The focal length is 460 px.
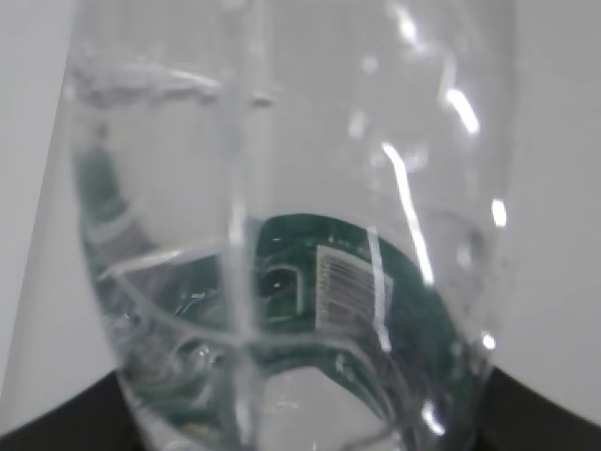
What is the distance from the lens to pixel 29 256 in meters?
0.402

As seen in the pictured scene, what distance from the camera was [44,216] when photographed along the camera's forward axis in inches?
16.53

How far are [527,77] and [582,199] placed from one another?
0.109 metres

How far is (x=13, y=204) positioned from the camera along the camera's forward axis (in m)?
0.408

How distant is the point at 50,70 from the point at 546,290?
471 millimetres

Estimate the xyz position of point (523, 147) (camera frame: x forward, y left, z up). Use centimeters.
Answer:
(36.6, -17.4, 4.8)

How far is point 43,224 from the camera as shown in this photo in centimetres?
41.5

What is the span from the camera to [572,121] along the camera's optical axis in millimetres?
354

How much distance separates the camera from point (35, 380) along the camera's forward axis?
0.385m

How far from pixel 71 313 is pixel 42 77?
0.223 meters

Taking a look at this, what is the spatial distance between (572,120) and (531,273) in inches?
4.78

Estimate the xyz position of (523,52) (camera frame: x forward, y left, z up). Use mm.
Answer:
(381, -181, 128)

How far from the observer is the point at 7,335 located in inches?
15.13

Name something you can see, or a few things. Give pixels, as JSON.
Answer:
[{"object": "bottle", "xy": [282, 169]}]

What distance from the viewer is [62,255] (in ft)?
1.348
